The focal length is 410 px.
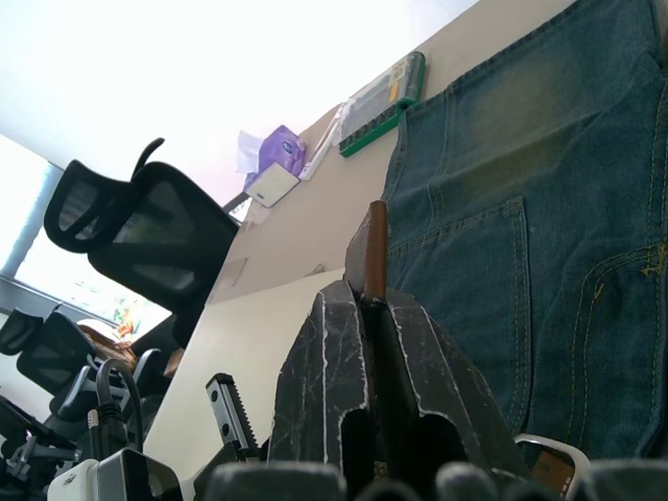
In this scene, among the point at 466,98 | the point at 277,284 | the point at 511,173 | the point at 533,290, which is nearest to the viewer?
the point at 533,290

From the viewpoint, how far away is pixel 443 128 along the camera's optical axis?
0.448 meters

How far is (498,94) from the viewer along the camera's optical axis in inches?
15.79

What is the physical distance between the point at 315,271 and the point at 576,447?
34.2cm

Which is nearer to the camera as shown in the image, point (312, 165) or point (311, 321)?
point (311, 321)

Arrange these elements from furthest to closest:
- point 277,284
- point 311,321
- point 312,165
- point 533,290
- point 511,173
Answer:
point 312,165
point 277,284
point 511,173
point 533,290
point 311,321

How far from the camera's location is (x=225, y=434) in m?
0.206

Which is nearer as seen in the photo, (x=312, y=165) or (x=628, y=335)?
(x=628, y=335)

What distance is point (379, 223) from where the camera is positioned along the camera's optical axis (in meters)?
0.087

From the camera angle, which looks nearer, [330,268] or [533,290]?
[533,290]

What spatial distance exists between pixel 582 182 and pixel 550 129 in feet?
0.223

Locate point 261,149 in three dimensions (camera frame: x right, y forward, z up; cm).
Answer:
(-14.3, 76.6, 18.7)

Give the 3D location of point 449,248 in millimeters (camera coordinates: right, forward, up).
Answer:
(94, 342, 0)

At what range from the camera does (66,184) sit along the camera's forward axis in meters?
0.980

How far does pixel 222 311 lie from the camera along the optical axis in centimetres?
69.0

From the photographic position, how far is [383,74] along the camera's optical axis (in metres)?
0.641

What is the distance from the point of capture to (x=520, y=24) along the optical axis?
43.4cm

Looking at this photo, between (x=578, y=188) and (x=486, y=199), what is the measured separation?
76 mm

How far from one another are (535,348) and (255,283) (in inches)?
18.56

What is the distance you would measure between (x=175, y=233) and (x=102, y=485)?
0.999 metres

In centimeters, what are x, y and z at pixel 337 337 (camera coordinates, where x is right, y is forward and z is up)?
(0.0, 6.8, -1.5)

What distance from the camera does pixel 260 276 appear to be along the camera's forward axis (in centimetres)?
63.9

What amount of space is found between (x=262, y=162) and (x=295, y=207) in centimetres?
12.4
